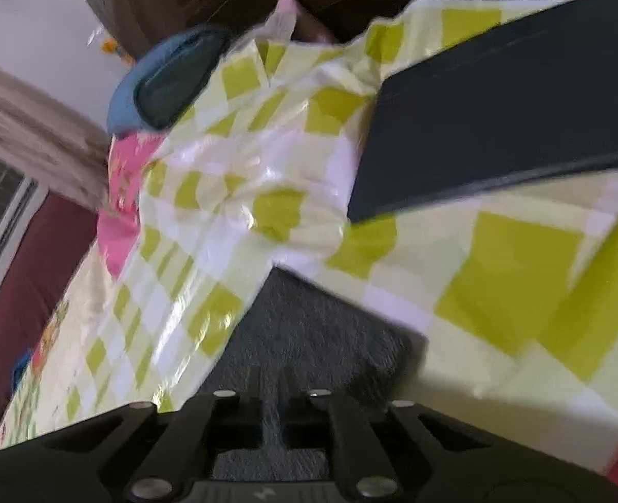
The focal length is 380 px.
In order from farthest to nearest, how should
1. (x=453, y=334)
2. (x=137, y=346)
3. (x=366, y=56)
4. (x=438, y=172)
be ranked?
(x=137, y=346) → (x=366, y=56) → (x=438, y=172) → (x=453, y=334)

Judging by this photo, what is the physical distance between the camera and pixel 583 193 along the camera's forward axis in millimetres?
127

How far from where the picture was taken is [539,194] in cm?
14.3

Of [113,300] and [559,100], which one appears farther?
[113,300]

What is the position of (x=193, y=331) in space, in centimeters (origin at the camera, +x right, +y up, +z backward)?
(-10.3, -7.1, -32.6)

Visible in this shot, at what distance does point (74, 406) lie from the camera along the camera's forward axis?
52.8 centimetres

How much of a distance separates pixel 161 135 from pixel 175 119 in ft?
0.15

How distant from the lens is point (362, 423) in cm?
7.8

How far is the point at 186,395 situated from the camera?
0.29m

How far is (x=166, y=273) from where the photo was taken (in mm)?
468

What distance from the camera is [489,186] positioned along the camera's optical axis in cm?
17.0

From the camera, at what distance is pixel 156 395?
1.063 feet

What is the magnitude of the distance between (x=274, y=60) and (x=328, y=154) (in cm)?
25.7

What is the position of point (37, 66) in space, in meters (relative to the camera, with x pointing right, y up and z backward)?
(-1.471, 1.106, -1.574)

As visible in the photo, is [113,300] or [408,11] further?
[113,300]

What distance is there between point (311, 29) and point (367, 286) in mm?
435

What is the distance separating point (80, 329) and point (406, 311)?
0.73 meters
